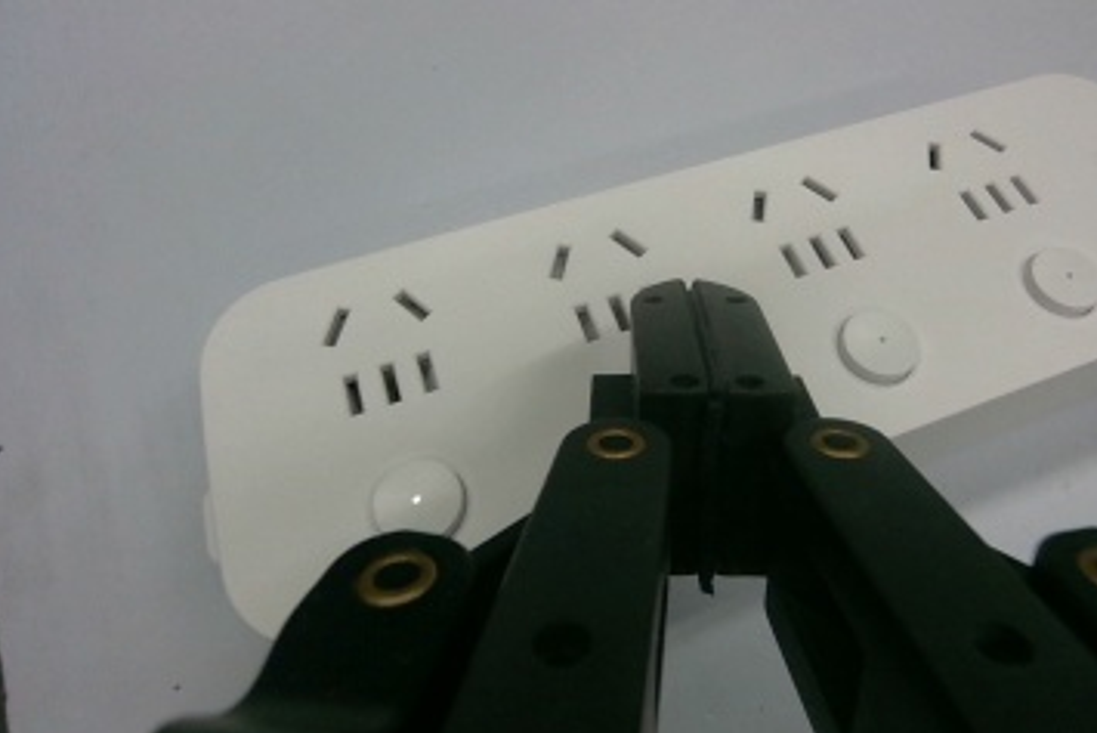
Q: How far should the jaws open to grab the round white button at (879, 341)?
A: 0.6 inches.
